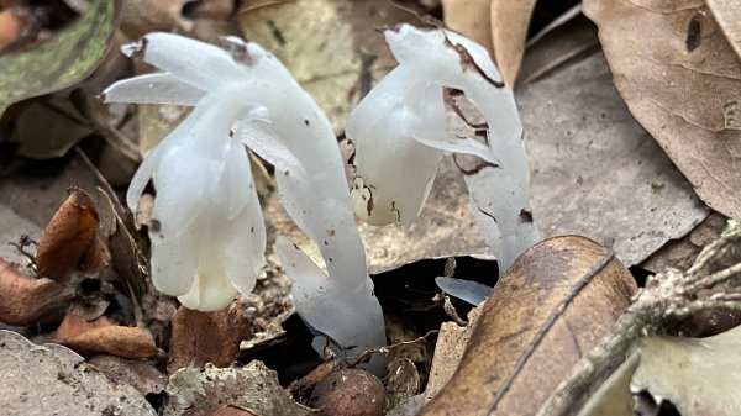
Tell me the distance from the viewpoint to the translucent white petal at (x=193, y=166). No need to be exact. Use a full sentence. From the lens, the translucent white petal at (x=193, y=166) is about 14 centimetres away.
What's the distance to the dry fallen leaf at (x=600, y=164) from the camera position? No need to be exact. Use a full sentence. The camera sees the dry fallen leaf at (x=600, y=164) at a depth of 19 centimetres.
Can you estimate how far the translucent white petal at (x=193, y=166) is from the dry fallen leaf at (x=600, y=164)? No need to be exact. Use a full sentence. A string stretched from the dry fallen leaf at (x=600, y=164) to the translucent white petal at (x=193, y=166) would measure 6 centimetres.
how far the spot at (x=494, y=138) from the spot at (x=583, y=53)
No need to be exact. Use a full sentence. The straight-line distance between the spot at (x=494, y=138) and the spot at (x=583, y=53) is 5 centimetres.
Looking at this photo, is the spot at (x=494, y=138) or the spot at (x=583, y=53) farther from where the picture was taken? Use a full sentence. Checking the spot at (x=494, y=138) against the spot at (x=583, y=53), the farther from the camera turns out to be the spot at (x=583, y=53).
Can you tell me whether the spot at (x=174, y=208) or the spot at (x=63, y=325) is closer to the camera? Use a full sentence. Between the spot at (x=174, y=208) and the spot at (x=63, y=325), the one more in the foreground is the spot at (x=174, y=208).
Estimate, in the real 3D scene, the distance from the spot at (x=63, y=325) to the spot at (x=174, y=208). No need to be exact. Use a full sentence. The actual distance between the spot at (x=63, y=325) and the spot at (x=174, y=208) is close to 4 centimetres.
